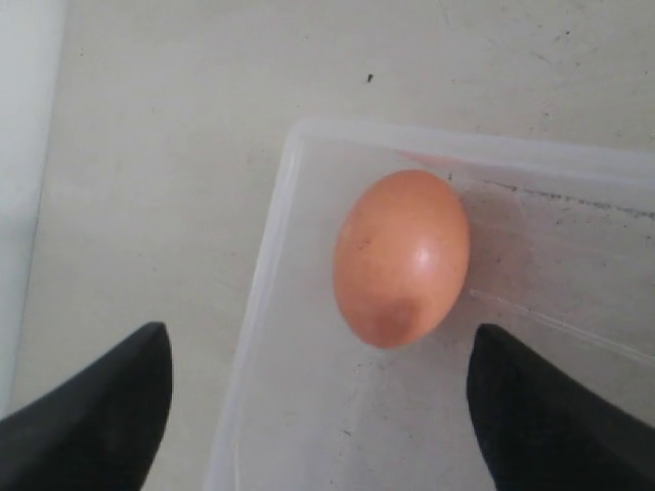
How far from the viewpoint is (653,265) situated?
13.8 centimetres

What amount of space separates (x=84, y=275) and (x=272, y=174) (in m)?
0.261

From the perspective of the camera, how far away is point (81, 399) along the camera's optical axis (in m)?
0.082

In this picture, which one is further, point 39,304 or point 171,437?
point 39,304

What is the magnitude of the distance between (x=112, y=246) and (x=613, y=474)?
15.73 inches

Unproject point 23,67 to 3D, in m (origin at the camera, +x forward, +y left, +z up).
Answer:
(0.545, 0.324, 0.170)

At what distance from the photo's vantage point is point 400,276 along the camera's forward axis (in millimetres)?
140

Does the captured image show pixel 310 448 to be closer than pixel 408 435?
No

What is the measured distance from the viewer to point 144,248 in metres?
0.364

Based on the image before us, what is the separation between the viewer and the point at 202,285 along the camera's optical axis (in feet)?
0.995

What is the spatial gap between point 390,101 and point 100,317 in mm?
309

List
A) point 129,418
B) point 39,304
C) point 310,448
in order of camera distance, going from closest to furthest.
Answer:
point 129,418
point 310,448
point 39,304

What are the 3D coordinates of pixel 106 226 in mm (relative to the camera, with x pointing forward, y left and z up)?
(417, 180, -1)

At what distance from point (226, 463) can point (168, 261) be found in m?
0.134

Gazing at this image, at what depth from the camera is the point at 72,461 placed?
0.074 metres

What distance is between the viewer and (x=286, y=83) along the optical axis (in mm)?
266

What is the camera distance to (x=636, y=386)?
137 mm

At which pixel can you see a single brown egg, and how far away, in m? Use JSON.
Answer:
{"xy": [401, 257], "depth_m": 0.140}
